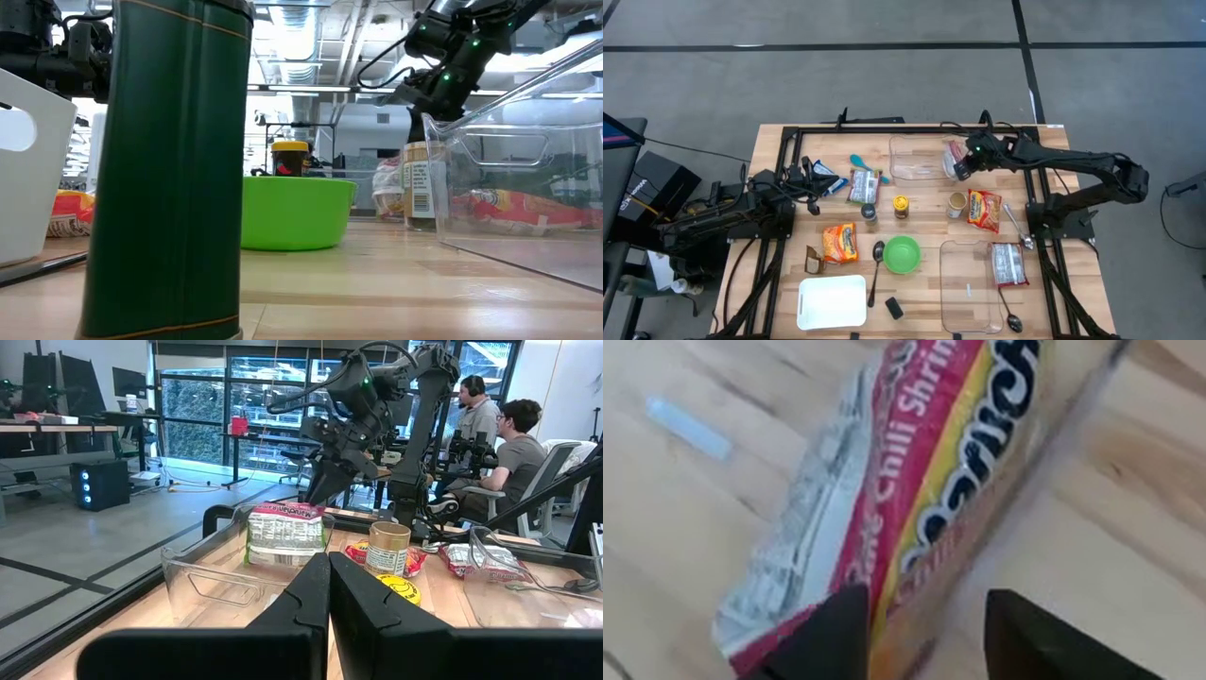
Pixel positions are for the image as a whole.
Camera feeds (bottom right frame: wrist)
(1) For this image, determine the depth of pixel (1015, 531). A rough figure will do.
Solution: 24 centimetres
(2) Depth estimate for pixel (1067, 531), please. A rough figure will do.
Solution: 24 centimetres
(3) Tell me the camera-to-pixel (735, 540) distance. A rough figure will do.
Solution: 24 centimetres
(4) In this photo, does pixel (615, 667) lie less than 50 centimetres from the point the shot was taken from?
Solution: yep
